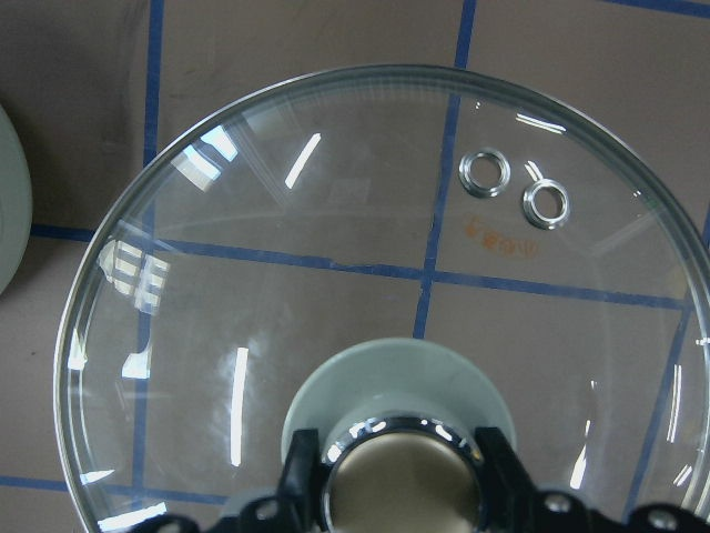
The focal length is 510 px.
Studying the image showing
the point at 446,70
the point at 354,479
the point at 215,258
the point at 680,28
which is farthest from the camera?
the point at 680,28

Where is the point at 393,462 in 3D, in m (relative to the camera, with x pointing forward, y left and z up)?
(0.128, -0.008, -0.050)

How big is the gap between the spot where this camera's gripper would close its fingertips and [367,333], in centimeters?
26.8

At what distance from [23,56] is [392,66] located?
0.356m

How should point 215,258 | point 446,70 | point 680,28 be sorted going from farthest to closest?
point 680,28 → point 215,258 → point 446,70

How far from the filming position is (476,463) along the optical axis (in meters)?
0.134

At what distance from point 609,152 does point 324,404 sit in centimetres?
13.2

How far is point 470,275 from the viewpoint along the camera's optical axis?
0.439 meters

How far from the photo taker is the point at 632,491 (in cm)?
40.5

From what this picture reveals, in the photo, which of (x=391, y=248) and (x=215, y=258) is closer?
(x=215, y=258)

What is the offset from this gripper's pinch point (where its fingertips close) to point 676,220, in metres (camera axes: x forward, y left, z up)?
(0.030, -0.106, 0.076)

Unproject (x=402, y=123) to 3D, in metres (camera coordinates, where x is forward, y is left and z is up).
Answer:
(0.361, -0.029, 0.098)

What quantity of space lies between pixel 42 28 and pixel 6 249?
0.561 ft

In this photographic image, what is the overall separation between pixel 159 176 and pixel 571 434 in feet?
1.295

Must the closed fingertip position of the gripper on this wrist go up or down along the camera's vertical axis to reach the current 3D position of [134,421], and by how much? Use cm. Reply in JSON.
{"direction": "down", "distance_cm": 6.2}

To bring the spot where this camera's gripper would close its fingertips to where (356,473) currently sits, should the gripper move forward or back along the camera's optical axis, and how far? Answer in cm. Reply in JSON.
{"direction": "back", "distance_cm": 3.1}

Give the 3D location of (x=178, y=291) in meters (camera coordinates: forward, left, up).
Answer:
(0.376, 0.135, -0.021)

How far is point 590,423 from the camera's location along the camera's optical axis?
43.4cm

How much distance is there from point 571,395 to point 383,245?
208mm

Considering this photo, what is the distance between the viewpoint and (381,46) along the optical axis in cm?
40.1

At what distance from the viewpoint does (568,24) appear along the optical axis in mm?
402

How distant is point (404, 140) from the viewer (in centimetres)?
36.8

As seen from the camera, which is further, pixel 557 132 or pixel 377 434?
pixel 557 132

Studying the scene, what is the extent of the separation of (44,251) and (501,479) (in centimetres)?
42.5

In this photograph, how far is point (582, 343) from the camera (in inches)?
17.40

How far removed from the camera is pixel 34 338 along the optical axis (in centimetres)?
44.0

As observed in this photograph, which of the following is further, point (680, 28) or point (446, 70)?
point (680, 28)
